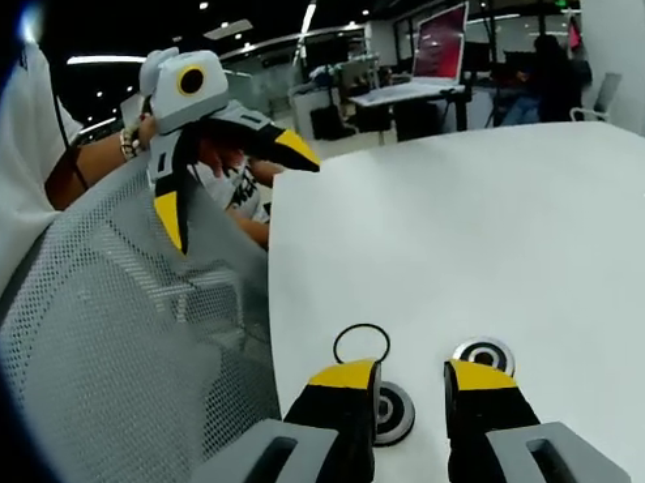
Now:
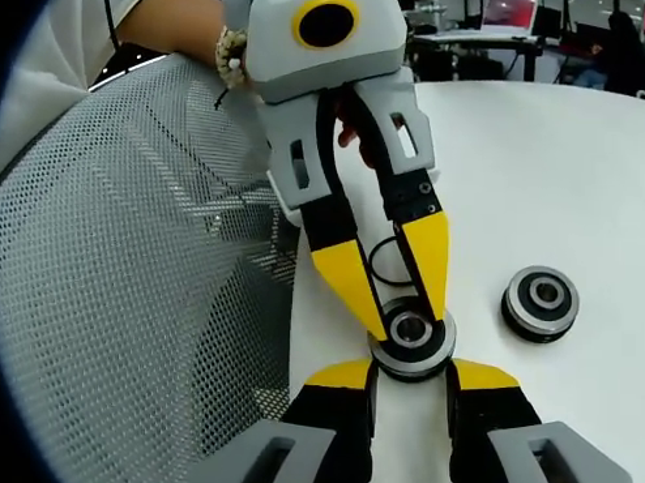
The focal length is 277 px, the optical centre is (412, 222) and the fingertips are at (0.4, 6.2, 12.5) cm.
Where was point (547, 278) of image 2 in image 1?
[484, 348]
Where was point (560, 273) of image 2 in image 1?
[495, 341]
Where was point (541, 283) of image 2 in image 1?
[478, 353]
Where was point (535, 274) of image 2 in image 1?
[474, 345]
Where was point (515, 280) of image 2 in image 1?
[457, 351]
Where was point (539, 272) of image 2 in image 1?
[477, 343]
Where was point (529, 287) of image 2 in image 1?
[469, 357]
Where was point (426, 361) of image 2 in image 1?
[393, 431]
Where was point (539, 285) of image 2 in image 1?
[477, 354]
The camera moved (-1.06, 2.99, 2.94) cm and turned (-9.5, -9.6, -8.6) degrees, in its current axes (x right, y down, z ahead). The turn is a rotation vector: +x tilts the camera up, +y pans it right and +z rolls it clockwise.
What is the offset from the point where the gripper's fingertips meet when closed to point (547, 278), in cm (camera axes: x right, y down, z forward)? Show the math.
Match in image 1: (484, 348)
Lens distortion: too large to triangulate
Depth by eye ≈ 13.3 cm
Right of the camera ≈ 7.2 cm
Down from the camera ≈ 3.0 cm
From the fingertips = (right, down, depth) - fingertips = (7.2, 3.0, 13.3) - (0.4, 6.2, 12.5) = (6.8, -3.2, 0.8) cm
Would the fingertips close on that exact spot? no
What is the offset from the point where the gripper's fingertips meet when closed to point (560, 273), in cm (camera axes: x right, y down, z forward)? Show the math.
Match in image 1: (495, 341)
Lens distortion: too large to triangulate
Depth by eye ≈ 13.6 cm
Right of the camera ≈ 8.2 cm
Down from the camera ≈ 2.8 cm
From the fingertips = (right, down, depth) - fingertips = (8.2, 2.8, 13.6) - (0.4, 6.2, 12.5) = (7.8, -3.4, 1.1) cm
Would the fingertips close on that exact spot? no
